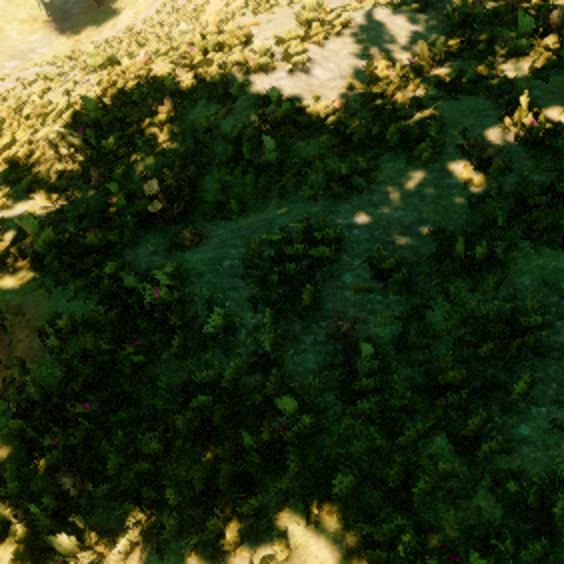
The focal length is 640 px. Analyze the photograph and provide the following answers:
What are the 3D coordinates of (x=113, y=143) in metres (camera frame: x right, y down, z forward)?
(-2.72, -2.18, 10.74)

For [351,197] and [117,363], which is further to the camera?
[351,197]

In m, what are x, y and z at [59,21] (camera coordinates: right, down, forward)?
(-13.47, -15.54, 41.32)

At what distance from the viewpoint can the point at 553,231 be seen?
7.37 meters

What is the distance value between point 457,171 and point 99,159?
5727 millimetres

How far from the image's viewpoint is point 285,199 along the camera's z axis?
8981 millimetres

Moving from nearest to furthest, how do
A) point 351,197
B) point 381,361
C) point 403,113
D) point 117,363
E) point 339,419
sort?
point 339,419 < point 381,361 < point 117,363 < point 351,197 < point 403,113

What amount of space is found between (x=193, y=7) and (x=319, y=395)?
32.2 meters

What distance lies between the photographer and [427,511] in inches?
223

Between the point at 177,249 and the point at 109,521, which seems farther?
the point at 177,249

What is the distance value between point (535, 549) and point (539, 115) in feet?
20.0

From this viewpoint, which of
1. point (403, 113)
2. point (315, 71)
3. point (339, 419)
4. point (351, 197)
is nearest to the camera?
point (339, 419)

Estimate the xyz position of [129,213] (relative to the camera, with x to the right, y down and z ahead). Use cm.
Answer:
(-222, -95, 958)

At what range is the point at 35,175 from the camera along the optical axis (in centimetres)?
1119

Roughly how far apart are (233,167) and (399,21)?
4797 millimetres

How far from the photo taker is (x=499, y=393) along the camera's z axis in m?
6.31

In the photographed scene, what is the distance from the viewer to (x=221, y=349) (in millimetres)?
7151

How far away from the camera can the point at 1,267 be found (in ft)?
31.6

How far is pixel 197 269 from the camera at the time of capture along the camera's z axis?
25.8 ft

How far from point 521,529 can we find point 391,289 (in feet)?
9.75

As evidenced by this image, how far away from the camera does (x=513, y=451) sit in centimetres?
575

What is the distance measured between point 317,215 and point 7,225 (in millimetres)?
5156

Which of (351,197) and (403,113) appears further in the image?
(403,113)
